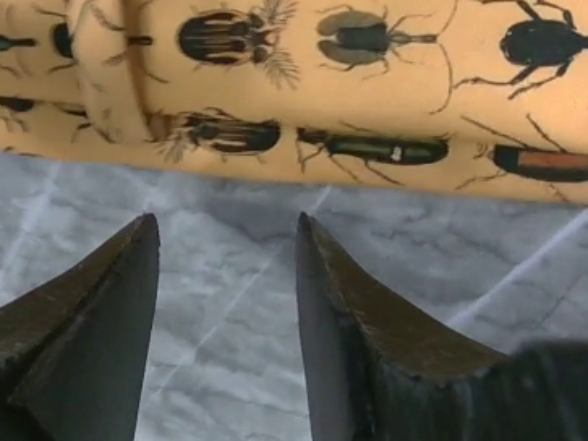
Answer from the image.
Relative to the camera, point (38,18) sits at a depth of 14.3 cm.
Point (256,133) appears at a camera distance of 13.9 cm.
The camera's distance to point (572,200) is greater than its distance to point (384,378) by 5.8 cm.
